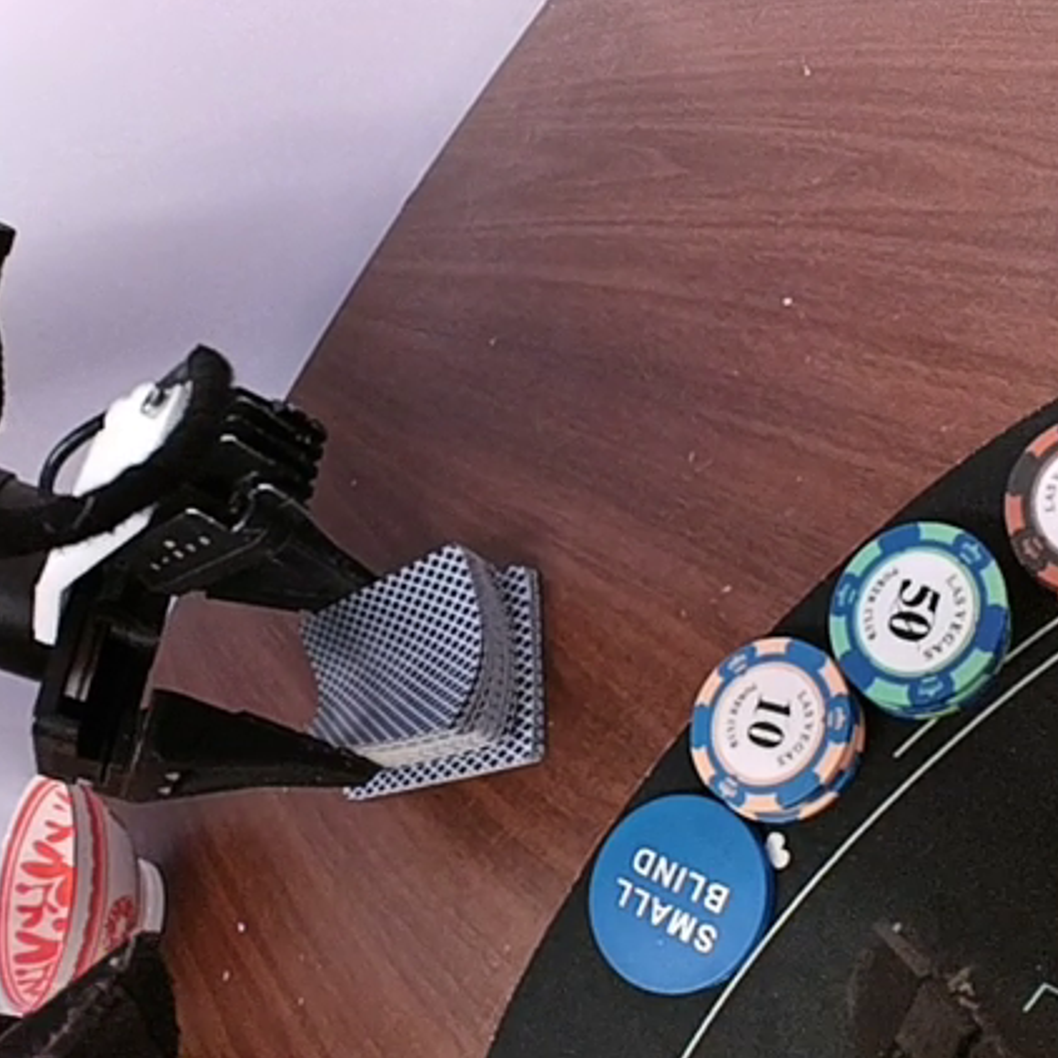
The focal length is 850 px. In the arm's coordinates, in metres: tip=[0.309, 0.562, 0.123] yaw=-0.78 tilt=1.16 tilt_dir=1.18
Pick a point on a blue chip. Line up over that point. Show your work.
Blue chip: at (680, 886)
Where the gripper would land: (832, 992)
Error right in the picture: about -0.032 m
Error up in the picture: about 0.030 m
Picture right, in the arm's axes = (cos(yaw), sin(yaw)) = (cos(-0.78), sin(-0.78)) = (0.711, -0.703)
Picture up, in the arm's axes = (-sin(yaw), cos(yaw)) = (0.703, 0.711)
Move = error right * picture right + error up * picture up = -0.032 * (0.711, -0.703) + 0.030 * (0.703, 0.711) = (-0.002, 0.044) m
New position = tip + move = (0.309, 0.562) + (-0.002, 0.044) = (0.307, 0.606) m
Length of the move = sqrt((-0.002)^2 + 0.044^2) = 0.044 m
Lined up already (within 0.02 m)? 0.044 >= 0.02, so no
